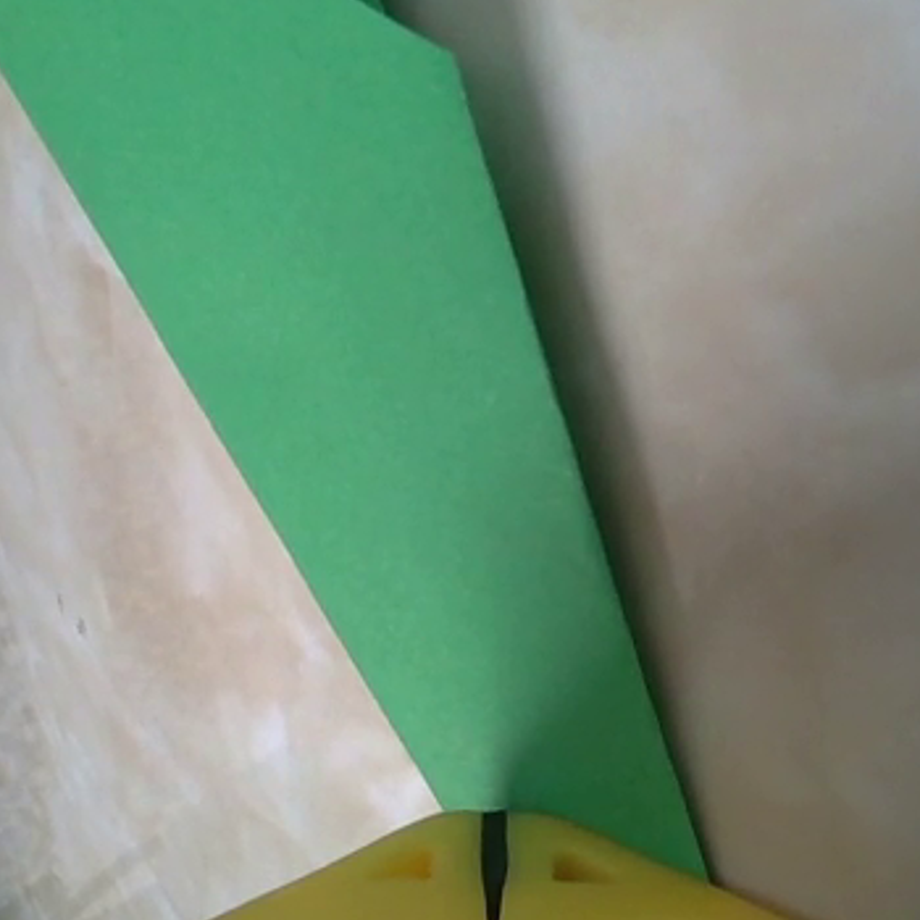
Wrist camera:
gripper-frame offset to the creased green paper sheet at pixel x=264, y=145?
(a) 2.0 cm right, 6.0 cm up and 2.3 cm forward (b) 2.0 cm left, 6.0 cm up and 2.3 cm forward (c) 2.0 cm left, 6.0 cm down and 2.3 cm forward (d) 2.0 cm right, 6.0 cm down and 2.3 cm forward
b
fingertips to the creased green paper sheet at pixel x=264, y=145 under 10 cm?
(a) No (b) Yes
b
